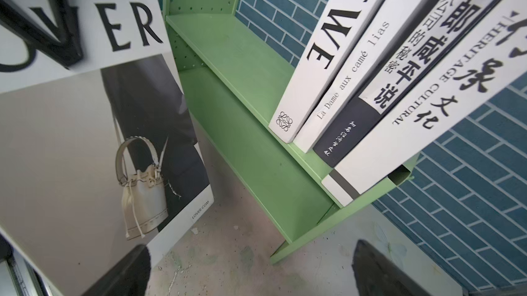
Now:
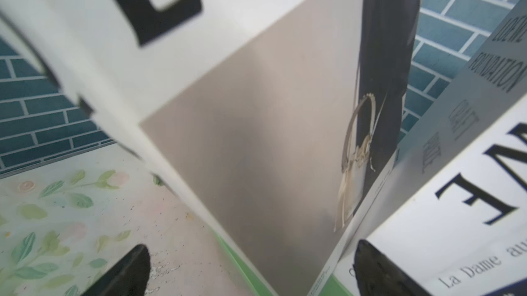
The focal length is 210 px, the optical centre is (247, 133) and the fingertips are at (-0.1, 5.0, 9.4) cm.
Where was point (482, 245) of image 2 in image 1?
[327, 85]
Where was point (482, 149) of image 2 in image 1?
[320, 27]
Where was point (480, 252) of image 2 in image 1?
[331, 91]
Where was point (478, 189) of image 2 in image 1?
[321, 49]
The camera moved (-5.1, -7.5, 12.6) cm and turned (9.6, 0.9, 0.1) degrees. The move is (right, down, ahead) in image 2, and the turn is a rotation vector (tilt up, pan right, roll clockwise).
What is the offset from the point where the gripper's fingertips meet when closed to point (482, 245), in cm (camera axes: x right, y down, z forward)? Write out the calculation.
Same point in image 1: (327, 85)
Lens distortion: small
With the camera's turn undone = (327, 85) rotated by (-9.6, -0.9, -0.1) degrees = (321, 121)
Disparity in x = 321 − 482 = -161 px
Pixels from centre = 321 − 247 = 74 px
Depth = (focal length × move right − pixels from centre × move ahead) / disparity = (210 × (-5.1) − 74 × 12.6) / (-161) = (-1071 − 932.4) / (-161) = -2003.4 / (-161) = 12.4 cm
Right of the camera ≈ 13.9 cm
Down from the camera ≈ 6.2 cm
Offset = (right, down, depth) − fingertips = (13.9, 6.2, 12.4) − (-0.1, 5.0, 9.4) = (14.0, 1.2, 3.0) cm
Between the fingers? no
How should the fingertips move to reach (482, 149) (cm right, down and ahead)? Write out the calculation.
Same point in image 1: (320, 27)
Lens distortion: small
With the camera's turn undone = (320, 27) rotated by (-9.6, -0.9, -0.1) degrees = (312, 68)
Disparity in x = 312 − 482 = -170 px
Pixels from centre = 312 − 247 = 65 px
Depth = (focal length × move right − pixels from centre × move ahead) / disparity = (210 × (-5.1) − 65 × 12.6) / (-170) = (-1071 − 819) / (-170) = -1890 / (-170) = 11.1 cm
Right of the camera = (x − centre x) × depth / focal length = (482 − 247) × 11.1 / 210 = 12.4 cm
Down from the camera = (y − centre y) × depth / focal length = (149 − 133) × 11.1 / 210 = 0.8 cm
Offset = (right, down, depth) − fingertips = (12.4, 0.8, 11.1) − (-0.1, 5.0, 9.4) = (12.5, -4.2, 1.7) cm
Between the fingers? no
